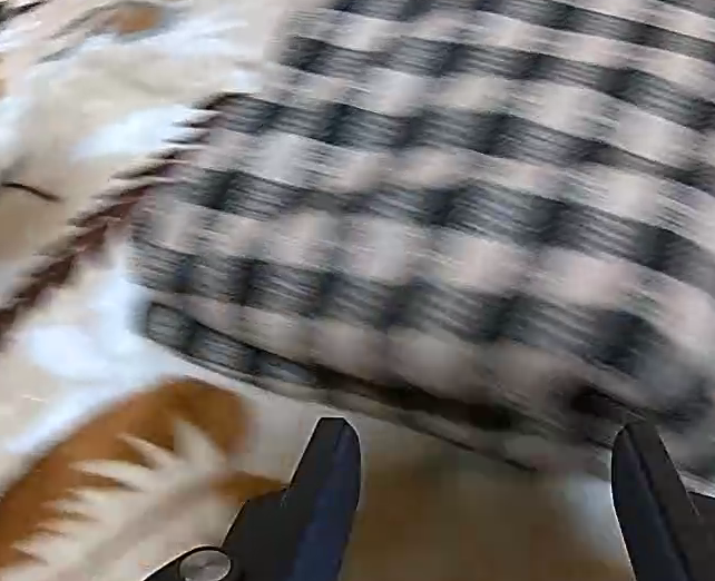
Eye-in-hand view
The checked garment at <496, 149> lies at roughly 185 mm from the camera.
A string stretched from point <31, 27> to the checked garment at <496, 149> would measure 488 mm.
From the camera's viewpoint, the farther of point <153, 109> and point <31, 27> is point <31, 27>.
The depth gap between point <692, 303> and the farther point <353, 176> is 48 mm.
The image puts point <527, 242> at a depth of 168 mm.
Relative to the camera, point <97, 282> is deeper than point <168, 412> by 49 mm.
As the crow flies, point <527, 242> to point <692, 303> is 44 mm.
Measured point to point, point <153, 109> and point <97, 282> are 117 mm apart.
